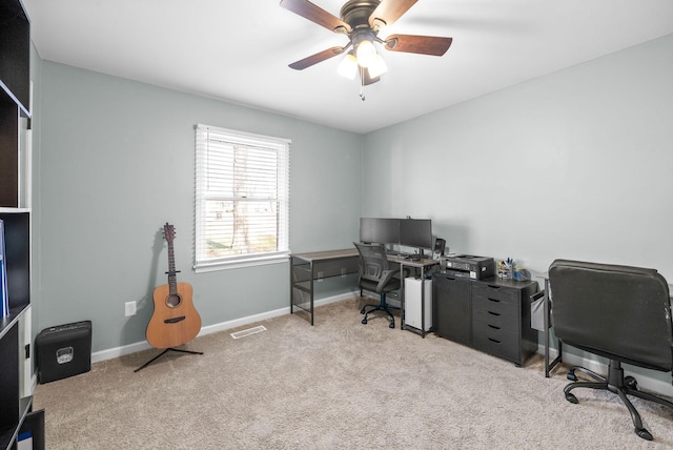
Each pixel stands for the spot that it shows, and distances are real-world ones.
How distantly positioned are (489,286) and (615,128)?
5.22 ft

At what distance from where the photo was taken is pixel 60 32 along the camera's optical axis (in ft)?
6.72

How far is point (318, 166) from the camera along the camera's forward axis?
13.6 feet

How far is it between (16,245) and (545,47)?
11.1ft

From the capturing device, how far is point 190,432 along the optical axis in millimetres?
1774

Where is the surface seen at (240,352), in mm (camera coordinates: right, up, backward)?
(-893, -1186, -2777)

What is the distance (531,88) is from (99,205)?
4.08 meters

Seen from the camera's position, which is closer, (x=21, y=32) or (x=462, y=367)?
(x=21, y=32)

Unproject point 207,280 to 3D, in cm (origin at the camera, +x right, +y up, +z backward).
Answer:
(-138, -59, -321)

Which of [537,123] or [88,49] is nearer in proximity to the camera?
[88,49]

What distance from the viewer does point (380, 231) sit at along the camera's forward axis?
3.93 metres

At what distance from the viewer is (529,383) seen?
7.50 ft

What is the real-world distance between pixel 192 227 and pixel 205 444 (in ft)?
6.62

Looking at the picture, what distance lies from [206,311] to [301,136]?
95.2 inches

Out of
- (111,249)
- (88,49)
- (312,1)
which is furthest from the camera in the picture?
(111,249)

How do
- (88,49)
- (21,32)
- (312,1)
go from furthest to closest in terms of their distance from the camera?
(88,49) → (312,1) → (21,32)

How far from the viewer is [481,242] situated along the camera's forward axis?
3.24 meters

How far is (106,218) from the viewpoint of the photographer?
266cm

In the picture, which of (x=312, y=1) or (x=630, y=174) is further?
(x=630, y=174)

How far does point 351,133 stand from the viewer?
4535 millimetres

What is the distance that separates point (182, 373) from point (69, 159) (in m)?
2.00

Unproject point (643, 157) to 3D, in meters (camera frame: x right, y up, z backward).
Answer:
(2.31, 0.51, -2.25)

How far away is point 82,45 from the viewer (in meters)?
2.21
